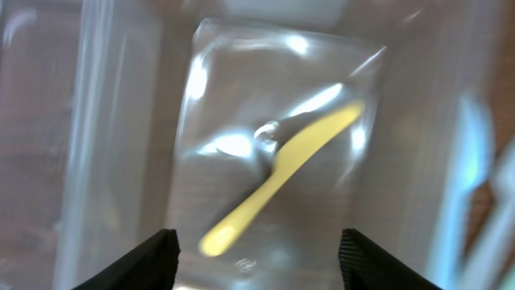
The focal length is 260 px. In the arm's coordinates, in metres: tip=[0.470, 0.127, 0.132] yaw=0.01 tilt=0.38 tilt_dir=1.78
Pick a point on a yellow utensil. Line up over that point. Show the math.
Yellow utensil: pixel (320, 131)
Spot straight below the gripper: (267, 176)
Gap right in the picture ~ 0.044 m
Gap up in the picture ~ 0.040 m
Picture right, in the arm's axes = (cos(yaw), sin(yaw)) = (cos(0.01), sin(0.01)) = (1.000, 0.010)
Picture up, in the arm's axes = (-sin(yaw), cos(yaw)) = (-0.010, 1.000)
Move = gap right * picture right + gap up * picture up = 0.044 * (1.000, 0.010) + 0.040 * (-0.010, 1.000) = (0.044, 0.040) m
Goal = tip + move = (0.470, 0.127) + (0.044, 0.040) = (0.514, 0.167) m
Distance to move = sqrt(0.044**2 + 0.040**2) = 0.059 m
Lined up before moving (within 0.02 m)? 0.059 >= 0.02, so no
